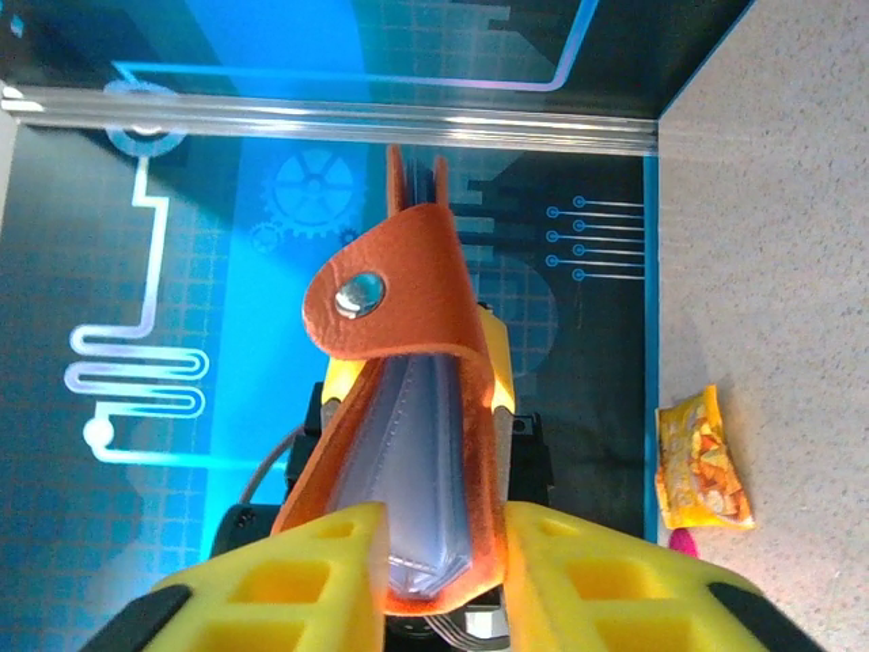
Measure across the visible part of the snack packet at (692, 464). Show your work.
Actual size ≈ 12.0 cm
Edges: (676, 407), (709, 524)
Size in pixels = √((709 - 676)² + (524 - 407)²) = 122 px
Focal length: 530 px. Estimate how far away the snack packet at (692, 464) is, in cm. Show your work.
Distance = focal length × actual size / size in pixels = 530 × 12.0 / 122 = 52.1 cm
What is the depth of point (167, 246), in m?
0.77
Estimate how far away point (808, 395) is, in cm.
40.6
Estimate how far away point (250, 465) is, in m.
0.73
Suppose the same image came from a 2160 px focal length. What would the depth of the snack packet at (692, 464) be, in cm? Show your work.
Distance = focal length × actual size / size in pixels = 2160 × 12.0 / 122 = 212.5 cm
